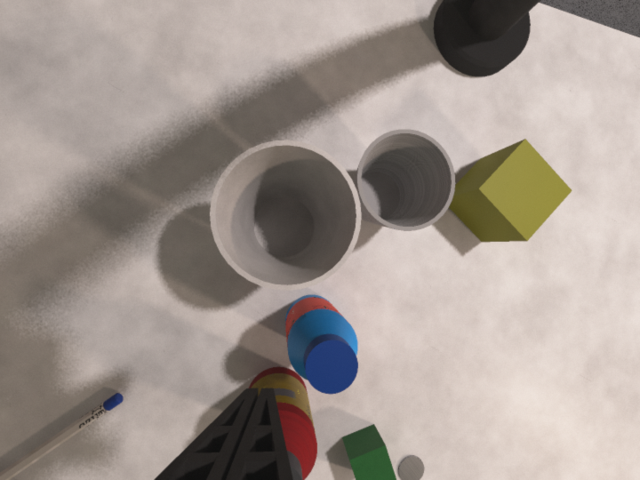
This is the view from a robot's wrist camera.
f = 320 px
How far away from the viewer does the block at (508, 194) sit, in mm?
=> Close to 256 mm.
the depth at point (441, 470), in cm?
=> 30.5 cm, roughly.
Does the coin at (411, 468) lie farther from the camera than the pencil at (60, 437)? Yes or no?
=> yes
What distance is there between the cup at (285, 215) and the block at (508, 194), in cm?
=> They're about 18.5 cm apart.
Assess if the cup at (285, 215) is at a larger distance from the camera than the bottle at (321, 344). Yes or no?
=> yes
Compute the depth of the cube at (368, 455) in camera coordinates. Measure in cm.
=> Looks like 26.3 cm.
